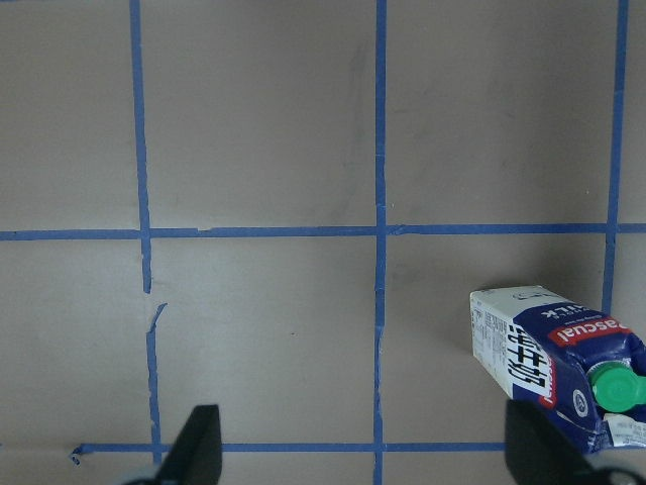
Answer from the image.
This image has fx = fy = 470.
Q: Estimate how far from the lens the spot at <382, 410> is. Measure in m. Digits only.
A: 0.511
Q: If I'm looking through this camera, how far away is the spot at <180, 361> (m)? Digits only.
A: 0.507
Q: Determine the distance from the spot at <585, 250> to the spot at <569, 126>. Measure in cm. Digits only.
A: 12.7
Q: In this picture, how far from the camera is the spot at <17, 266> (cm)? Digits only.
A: 49.6
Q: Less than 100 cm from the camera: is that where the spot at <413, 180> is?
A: Yes.
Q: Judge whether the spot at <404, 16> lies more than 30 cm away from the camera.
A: Yes.
